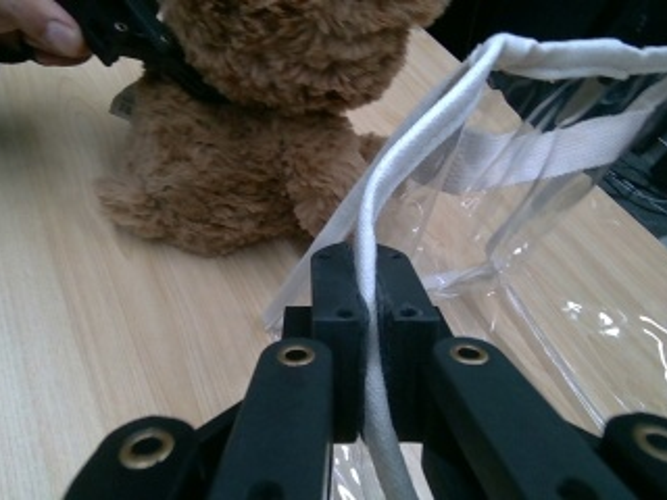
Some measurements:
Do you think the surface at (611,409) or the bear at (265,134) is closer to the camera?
bear at (265,134)

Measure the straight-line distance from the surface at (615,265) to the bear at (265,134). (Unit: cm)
35.2

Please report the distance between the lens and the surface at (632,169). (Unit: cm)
189.1

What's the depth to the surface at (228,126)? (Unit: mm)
247

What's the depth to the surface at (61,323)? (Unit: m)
0.250

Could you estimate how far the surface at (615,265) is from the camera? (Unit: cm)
42.0

